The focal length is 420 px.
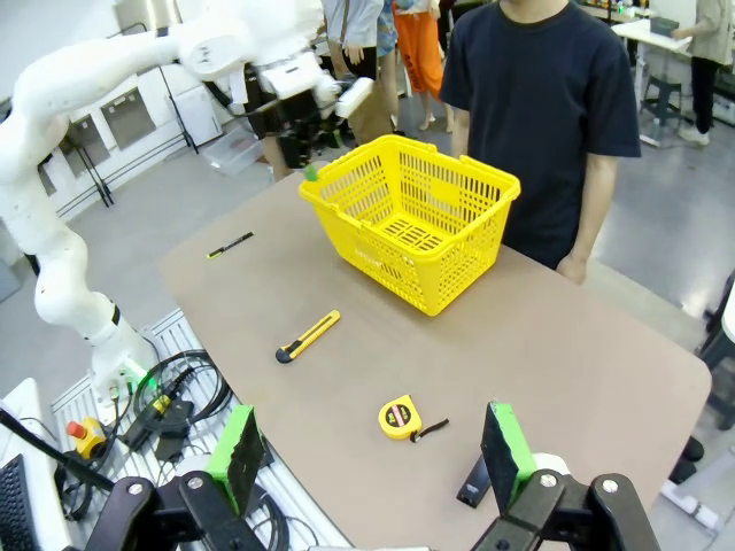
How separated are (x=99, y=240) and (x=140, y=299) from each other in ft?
3.975

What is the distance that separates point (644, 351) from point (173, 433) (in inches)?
37.48

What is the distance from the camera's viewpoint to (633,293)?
179.1 cm

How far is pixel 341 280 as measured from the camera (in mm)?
858

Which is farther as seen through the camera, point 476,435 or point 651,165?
point 651,165

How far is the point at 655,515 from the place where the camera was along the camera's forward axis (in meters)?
1.042

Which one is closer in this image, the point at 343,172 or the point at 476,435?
the point at 476,435

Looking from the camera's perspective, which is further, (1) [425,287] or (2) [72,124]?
(2) [72,124]

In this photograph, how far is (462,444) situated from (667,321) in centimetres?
168.0

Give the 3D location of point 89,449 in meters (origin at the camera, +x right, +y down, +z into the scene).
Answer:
(-0.647, 0.375, 0.767)

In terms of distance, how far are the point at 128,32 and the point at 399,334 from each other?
13.937ft

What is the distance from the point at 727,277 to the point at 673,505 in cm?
140.3

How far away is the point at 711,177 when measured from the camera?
2264mm

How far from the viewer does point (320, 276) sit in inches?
34.54

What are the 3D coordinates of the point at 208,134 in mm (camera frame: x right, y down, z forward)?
(-1659, -1600, 3943)

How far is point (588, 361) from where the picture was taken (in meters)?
0.618

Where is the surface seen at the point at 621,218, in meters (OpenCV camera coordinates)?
(1.525, -0.417, 2.159)

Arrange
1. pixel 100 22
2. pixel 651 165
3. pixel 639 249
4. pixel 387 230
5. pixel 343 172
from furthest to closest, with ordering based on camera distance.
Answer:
pixel 100 22
pixel 651 165
pixel 639 249
pixel 387 230
pixel 343 172

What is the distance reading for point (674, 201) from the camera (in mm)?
2173

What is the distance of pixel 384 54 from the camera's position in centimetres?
238.7

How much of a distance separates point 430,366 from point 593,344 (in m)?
0.286

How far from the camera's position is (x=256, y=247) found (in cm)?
99.5

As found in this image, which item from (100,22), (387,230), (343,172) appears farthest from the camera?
(100,22)
